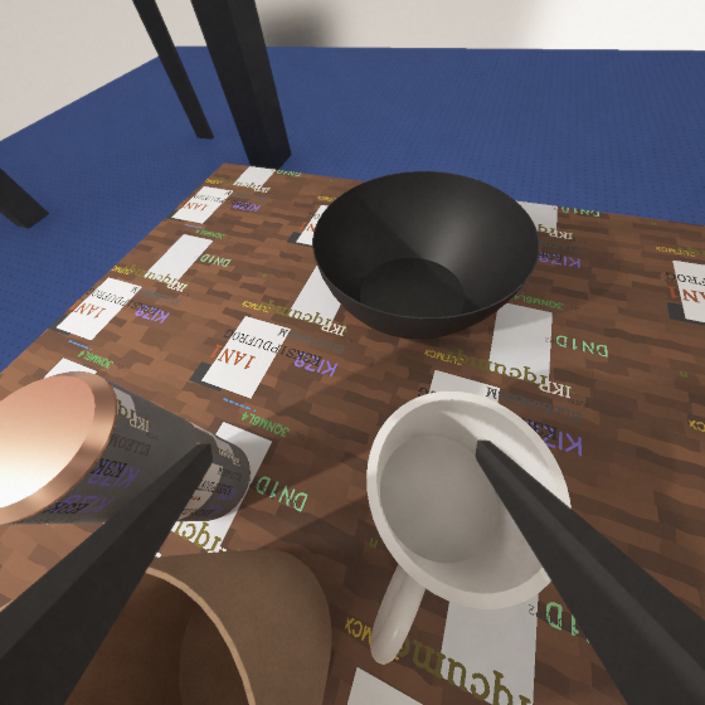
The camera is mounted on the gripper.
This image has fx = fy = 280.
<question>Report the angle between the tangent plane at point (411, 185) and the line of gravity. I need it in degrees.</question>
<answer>Approx. 10°</answer>
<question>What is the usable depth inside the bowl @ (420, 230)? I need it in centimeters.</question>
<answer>Approx. 7.0 cm</answer>
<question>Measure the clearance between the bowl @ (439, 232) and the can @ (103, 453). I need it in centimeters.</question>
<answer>Approx. 12.0 cm</answer>
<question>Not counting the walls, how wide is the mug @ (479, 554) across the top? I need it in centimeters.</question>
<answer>Approx. 8.2 cm</answer>
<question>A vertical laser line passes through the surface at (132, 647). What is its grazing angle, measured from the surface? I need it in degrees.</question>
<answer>Approx. 4°</answer>
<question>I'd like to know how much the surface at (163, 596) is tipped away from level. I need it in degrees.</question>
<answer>Approx. 86°</answer>
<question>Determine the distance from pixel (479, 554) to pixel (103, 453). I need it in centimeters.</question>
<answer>Approx. 19.8 cm</answer>
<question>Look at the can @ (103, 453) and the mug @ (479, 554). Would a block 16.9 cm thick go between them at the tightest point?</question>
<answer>No</answer>
